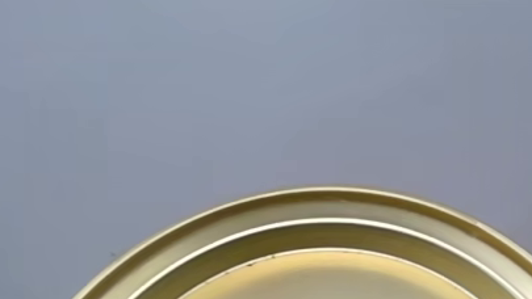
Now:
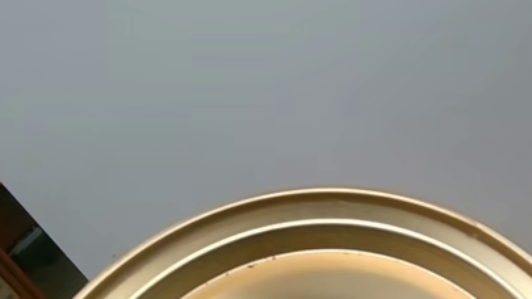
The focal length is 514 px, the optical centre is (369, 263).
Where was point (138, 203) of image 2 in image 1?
[56, 244]
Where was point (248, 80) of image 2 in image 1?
[184, 101]
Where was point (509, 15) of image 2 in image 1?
[508, 26]
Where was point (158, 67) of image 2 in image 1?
[65, 84]
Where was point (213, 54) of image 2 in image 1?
[136, 69]
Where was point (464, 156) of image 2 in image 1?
[450, 192]
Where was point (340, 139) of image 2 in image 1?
[301, 172]
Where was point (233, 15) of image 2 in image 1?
[159, 20]
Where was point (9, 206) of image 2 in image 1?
out of view
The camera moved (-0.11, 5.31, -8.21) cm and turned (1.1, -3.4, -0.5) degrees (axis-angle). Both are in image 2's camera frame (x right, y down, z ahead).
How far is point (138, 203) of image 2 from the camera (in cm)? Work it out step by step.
Match in image 1: (56, 244)
Lens distortion: small
Corrected for the turn = (56, 244) rotated by (-1.1, 3.4, 0.5) degrees = (97, 252)
Parallax in y = 252 - 203 = 49 px
Pixels from centre = 252 - 263 = -11 px
Depth = (focal length * move down - pixels from centre * move ahead) / parallax = (514 * 5.31 - (-11) * (-8.21)) / 49 = (2729.34 - 90.31) / 49 = 2639.03 / 49 = 53.9 cm
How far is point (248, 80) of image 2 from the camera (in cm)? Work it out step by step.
Match in image 1: (184, 101)
Lens distortion: small
Corrected for the turn = (184, 101) rotated by (-1.1, 3.4, 0.5) degrees = (220, 113)
Parallax in y = 113 - 80 = 33 px
Pixels from centre = 113 - 263 = -150 px
Depth = (focal length * move down - pixels from centre * move ahead) / parallax = (514 * 5.31 - (-150) * (-8.21)) / 33 = (2729.34 - 1231.5) / 33 = 1497.84 / 33 = 45.4 cm
